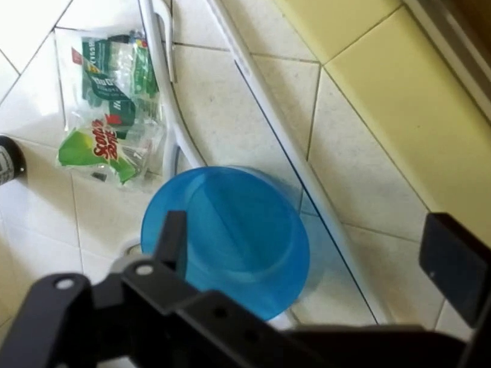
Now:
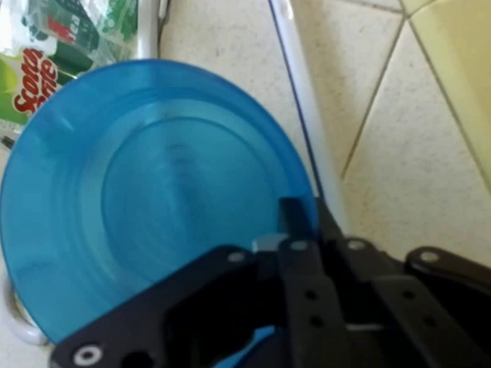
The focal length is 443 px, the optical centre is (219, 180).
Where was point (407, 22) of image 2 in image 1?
[323, 68]
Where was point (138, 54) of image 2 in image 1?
[162, 105]
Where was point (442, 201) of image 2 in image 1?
[367, 172]
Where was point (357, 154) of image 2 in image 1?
[311, 151]
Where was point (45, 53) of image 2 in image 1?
[104, 121]
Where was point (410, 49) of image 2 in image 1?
[328, 84]
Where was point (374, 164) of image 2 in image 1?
[322, 156]
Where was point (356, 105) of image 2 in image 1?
[304, 122]
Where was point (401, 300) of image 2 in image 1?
on the gripper
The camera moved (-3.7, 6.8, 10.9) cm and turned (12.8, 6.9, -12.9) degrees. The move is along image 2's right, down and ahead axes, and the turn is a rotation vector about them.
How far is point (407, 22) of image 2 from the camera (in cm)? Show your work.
Same point in image 1: (323, 68)
Lens distortion: small
Without the rotation = (323, 68) rotated by (-12.8, -6.9, 12.9) degrees = (277, 189)
Disparity in y = 189 − 22 = 167 px
Pixels from centre = 189 − 180 = 9 px
Depth = (focal length × move down − pixels from centre × move ahead) ÷ disparity = (443 × 6.8 − 9 × 10.9) ÷ 167 = (3012.4 − 98.1) ÷ 167 = 2914.3 ÷ 167 = 17.5 cm
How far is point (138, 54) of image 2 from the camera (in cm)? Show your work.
Same point in image 1: (162, 105)
Lens distortion: small
Without the rotation = (162, 105) rotated by (-12.8, -6.9, 12.9) degrees = (116, 187)
Disparity in y = 187 − 54 = 133 px
Pixels from centre = 187 − 180 = 7 px
Depth = (focal length × move down − pixels from centre × move ahead) ÷ disparity = (443 × 6.8 − 7 × 10.9) ÷ 133 = (3012.4 − 76.3) ÷ 133 = 2936.1 ÷ 133 = 22.1 cm
